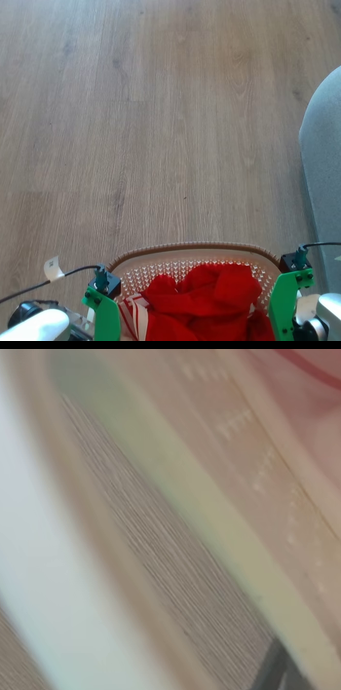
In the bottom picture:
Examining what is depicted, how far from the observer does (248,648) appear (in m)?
0.415

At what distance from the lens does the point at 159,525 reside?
0.410 m

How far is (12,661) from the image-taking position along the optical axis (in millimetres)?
468

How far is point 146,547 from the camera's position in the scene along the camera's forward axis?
16.37 inches
